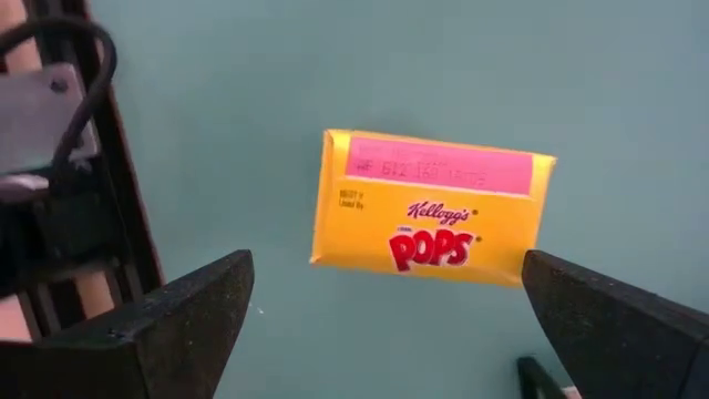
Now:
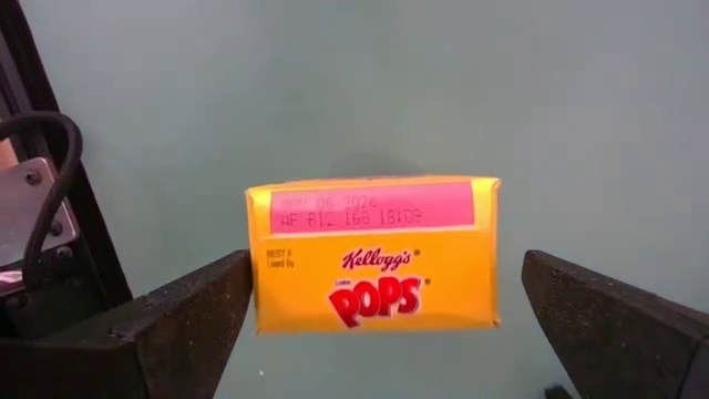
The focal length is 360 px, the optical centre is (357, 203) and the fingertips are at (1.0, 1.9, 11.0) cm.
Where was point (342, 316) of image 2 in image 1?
[397, 259]
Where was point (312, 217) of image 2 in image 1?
[387, 166]
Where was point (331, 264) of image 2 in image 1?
[397, 211]
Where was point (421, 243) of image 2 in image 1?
[479, 204]
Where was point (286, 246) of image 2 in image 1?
[359, 189]
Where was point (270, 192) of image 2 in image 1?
[350, 137]
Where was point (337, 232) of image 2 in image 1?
[407, 183]
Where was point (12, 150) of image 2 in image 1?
[36, 52]
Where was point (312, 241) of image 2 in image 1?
[384, 187]
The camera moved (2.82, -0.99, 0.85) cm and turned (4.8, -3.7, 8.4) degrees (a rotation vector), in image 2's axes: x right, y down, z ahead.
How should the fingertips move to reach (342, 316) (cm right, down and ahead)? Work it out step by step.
Same point in image 1: (397, 259)
Lens distortion: small
Without the rotation = (397, 259) rotated by (-4.8, 3.7, -8.4) degrees = (432, 283)
Disparity in x = 432 - 342 = 90 px
Pixels from centre = 432 - 357 = 75 px
Depth = (focal length * move right - pixels from centre * move ahead) / disparity = (360 * 2.82 - 75 * 0.85) / 90 = (1015.2 - 63.75) / 90 = 951.45 / 90 = 10.6 cm
Right of the camera = (x - centre x) * depth / focal length = (342 - 357) * 10.6 / 360 = -0.4 cm
Down from the camera = (y - centre y) * depth / focal length = (316 - 203) * 10.6 / 360 = 3.3 cm
Offset = (right, down, depth) - fingertips = (-0.4, 3.3, 10.6) - (1.0, 1.9, 11.0) = (-1.4, 1.4, -0.4) cm
Is that point where the fingertips would close? maybe
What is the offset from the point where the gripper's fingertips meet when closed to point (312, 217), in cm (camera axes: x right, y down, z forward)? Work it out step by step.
Same point in image 1: (387, 166)
Lens distortion: small
Without the rotation = (387, 166) rotated by (-4.8, 3.7, -8.4) degrees = (407, 190)
Disparity in x = 407 - 312 = 95 px
Pixels from centre = 407 - 357 = 50 px
Depth = (focal length * move right - pixels from centre * move ahead) / disparity = (360 * 2.82 - 50 * 0.85) / 95 = (1015.2 - 42.5) / 95 = 972.7 / 95 = 10.2 cm
Right of the camera = (x - centre x) * depth / focal length = (312 - 357) * 10.2 / 360 = -1.3 cm
Down from the camera = (y - centre y) * depth / focal length = (217 - 203) * 10.2 / 360 = 0.4 cm
Offset = (right, down, depth) - fingertips = (-1.3, 0.4, 10.2) - (1.0, 1.9, 11.0) = (-2.3, -1.5, -0.8) cm
Is that point where the fingertips would close? maybe
